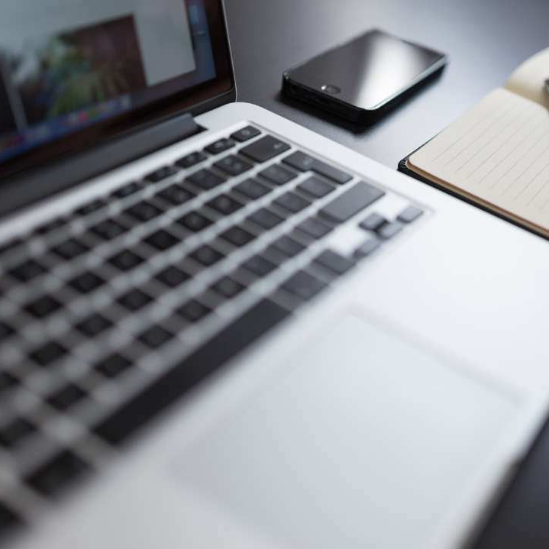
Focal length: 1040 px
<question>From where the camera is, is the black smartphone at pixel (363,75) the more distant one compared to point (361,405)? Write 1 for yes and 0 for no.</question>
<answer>1</answer>
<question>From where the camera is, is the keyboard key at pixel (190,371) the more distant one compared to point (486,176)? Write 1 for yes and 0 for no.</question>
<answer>0</answer>
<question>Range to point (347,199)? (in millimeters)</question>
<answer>484 mm or so.</answer>
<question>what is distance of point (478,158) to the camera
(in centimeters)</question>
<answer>The camera is 56 cm from point (478,158).</answer>
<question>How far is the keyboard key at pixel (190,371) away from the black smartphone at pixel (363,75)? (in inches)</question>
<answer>About 10 in apart.</answer>
